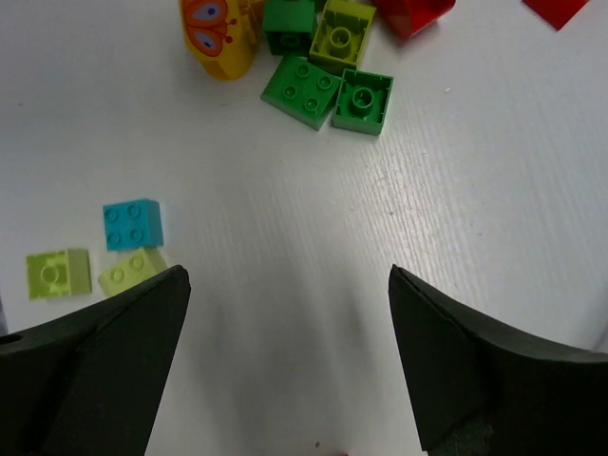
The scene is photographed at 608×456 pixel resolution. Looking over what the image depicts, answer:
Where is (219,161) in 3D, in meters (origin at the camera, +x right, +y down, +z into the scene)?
(-0.059, -0.050, 0.262)

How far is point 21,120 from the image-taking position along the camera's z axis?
0.920ft

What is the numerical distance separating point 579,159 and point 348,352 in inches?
7.65

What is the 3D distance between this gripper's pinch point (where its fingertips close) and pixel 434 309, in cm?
6.5

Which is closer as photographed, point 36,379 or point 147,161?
point 36,379

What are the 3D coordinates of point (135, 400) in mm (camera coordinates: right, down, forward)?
(-47, 46, 103)

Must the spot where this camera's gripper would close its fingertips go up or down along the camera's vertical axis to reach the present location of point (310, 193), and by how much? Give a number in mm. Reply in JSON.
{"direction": "up", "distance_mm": 44}

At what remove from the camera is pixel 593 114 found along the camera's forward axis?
0.773 feet

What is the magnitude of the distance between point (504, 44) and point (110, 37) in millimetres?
281

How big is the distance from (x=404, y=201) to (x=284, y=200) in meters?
0.080

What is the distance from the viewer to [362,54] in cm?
25.4

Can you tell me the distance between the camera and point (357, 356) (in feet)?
0.805

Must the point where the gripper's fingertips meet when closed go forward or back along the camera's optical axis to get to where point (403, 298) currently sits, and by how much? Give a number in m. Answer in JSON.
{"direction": "back", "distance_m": 0.021}

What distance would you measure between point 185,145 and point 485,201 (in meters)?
0.209

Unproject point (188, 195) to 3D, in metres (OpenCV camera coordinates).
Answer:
(-0.082, -0.027, 0.263)

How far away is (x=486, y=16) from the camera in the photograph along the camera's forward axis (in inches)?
9.67

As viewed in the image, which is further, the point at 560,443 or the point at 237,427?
the point at 237,427

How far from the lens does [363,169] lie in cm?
25.1

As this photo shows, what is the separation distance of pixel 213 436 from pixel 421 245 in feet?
0.629

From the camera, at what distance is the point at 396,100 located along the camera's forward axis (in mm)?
250

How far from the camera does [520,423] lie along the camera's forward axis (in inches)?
2.48

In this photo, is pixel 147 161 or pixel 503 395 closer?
pixel 503 395

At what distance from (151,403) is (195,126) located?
0.659ft

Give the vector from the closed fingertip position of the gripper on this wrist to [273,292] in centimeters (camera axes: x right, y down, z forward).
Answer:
(-1.5, 2.3, 10.4)

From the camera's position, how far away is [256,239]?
0.256 meters
